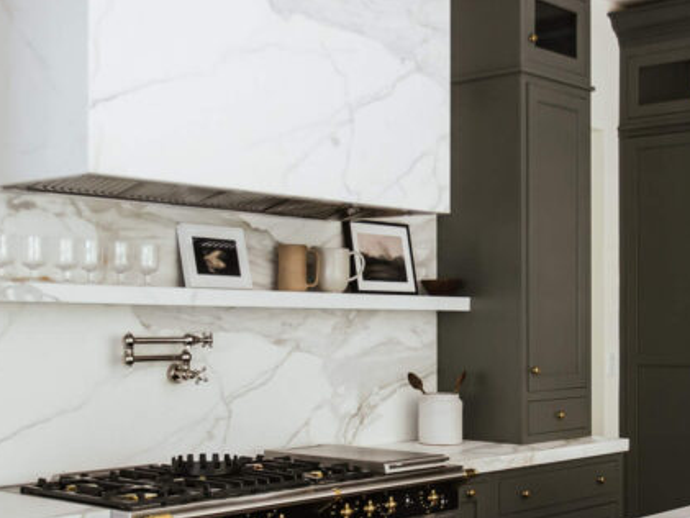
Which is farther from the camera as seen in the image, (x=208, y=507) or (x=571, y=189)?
(x=571, y=189)

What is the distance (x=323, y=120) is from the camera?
3.62 m

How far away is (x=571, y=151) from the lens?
462 cm

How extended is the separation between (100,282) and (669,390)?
9.62 ft

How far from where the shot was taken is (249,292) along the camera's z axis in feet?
12.0

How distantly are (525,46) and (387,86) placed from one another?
0.83 m

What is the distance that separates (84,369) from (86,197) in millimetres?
502

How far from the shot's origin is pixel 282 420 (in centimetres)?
404

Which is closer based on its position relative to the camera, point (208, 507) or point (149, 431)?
point (208, 507)

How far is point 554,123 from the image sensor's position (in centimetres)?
455

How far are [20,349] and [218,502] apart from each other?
0.78m

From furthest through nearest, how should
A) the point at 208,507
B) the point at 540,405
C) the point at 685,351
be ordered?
the point at 685,351, the point at 540,405, the point at 208,507

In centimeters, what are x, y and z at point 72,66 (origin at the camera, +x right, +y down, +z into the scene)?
(-67, -48, 302)

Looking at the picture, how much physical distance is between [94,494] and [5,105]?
105 centimetres

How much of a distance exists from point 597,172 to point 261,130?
263 centimetres

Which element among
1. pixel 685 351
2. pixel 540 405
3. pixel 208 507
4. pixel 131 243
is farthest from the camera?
pixel 685 351

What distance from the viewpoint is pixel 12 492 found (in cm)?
319

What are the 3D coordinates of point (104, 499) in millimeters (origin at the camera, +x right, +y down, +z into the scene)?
(-594, 597, 2950)

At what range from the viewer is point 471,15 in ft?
15.0

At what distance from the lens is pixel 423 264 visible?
4626mm

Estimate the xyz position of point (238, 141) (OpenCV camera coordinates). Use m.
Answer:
(-0.29, -0.33, 3.35)

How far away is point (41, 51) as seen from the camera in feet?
10.2

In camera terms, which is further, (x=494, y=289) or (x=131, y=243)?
(x=494, y=289)
